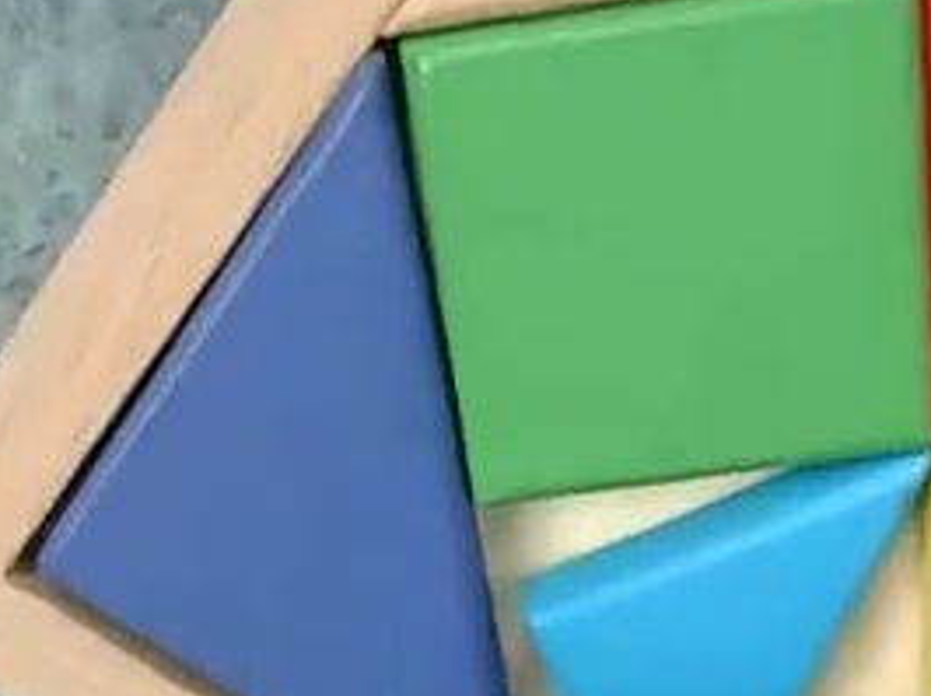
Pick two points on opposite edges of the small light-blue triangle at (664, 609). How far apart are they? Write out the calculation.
Physical span ≈ 2.3 cm
Endpoints: (569, 558), (812, 689)
Span in pixels = sqrt((812 - 569)^2 + (689 - 558)^2) = 276 px
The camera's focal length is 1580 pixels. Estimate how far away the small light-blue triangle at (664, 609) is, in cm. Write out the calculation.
Depth = focal length * physical span / span in pixels = 1580 * 2.3 / 276 = 13.2 cm
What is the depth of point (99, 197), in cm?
12.3
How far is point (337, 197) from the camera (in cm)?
11.4
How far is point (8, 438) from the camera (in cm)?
12.2
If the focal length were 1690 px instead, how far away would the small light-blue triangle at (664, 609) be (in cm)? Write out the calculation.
Depth = focal length * physical span / span in pixels = 1690 * 2.3 / 276 = 14.1 cm
